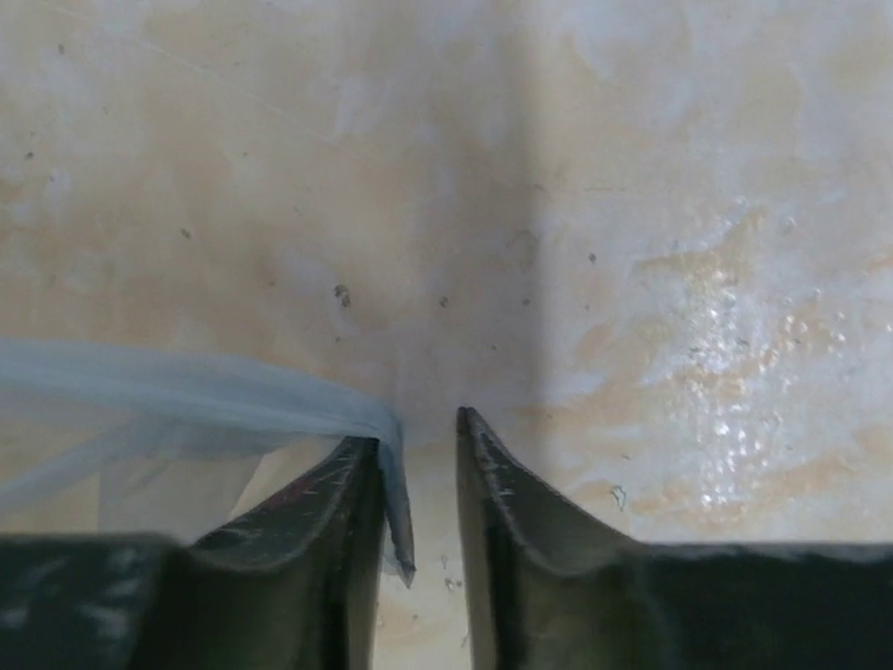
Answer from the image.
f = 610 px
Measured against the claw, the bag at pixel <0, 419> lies left.
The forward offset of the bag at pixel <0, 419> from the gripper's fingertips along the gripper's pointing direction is 1.9 centimeters.
